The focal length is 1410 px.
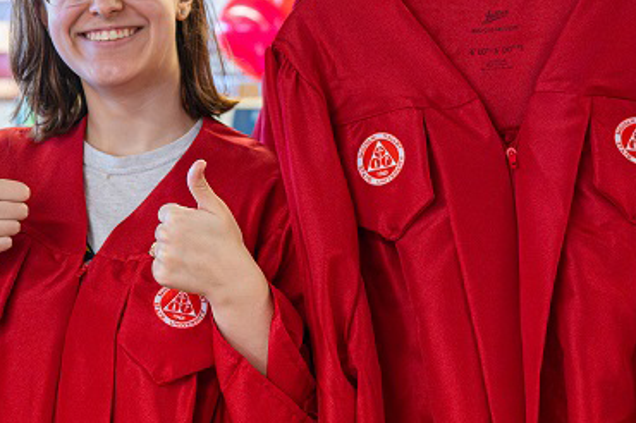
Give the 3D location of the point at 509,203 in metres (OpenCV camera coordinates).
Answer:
(0.24, -0.01, 1.79)

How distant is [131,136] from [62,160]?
10 cm

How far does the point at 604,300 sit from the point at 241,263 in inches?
17.3

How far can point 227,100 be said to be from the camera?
192 centimetres

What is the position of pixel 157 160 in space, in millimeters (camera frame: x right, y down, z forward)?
(-211, -66, 1843)

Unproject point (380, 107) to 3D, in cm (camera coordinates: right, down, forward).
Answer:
(8, -14, 183)

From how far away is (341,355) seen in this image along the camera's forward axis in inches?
68.4

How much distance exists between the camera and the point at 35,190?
1867mm

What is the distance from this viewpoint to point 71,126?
191 centimetres

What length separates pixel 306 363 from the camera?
1.73m

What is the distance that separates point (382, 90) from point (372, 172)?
0.11 meters

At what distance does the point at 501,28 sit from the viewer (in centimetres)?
188

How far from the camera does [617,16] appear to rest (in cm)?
176

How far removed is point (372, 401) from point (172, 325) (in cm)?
26

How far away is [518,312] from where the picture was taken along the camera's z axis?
1764 mm

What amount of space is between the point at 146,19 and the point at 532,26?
0.51 m

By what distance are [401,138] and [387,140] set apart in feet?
0.06

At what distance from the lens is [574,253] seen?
1734 mm
